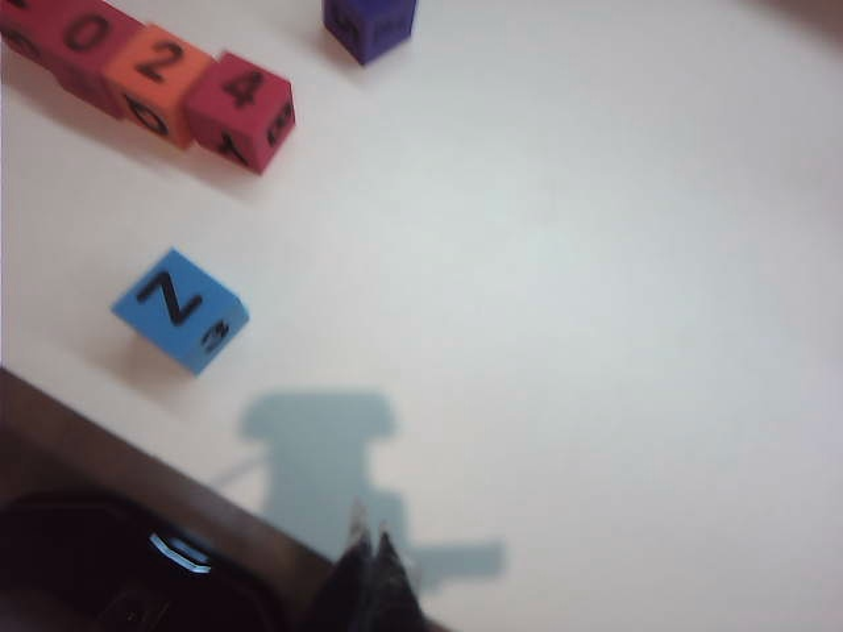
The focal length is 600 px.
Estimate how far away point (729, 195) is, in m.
0.493
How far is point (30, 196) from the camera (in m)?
0.408
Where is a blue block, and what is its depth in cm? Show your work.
Location: (177, 306)
Endpoints: (141, 278), (226, 343)
Size in the image = √((226 − 141)² + (343 − 278)²) = 107 px
Physical size ≈ 6.3 cm
Depth = focal length × physical size / size in the image = 600 × 6.3 / 107 = 35.3 cm
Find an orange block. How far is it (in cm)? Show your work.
Location: (153, 73)
Endpoints: (138, 123), (182, 41)
Size in the image = √((182 − 138)² + (123 − 41)²) = 93 px
Physical size ≈ 6.5 cm
Depth = focal length × physical size / size in the image = 600 × 6.5 / 93 = 41.9 cm
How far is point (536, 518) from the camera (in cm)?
39.2
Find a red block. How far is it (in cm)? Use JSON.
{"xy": [88, 32], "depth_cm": 39.6}
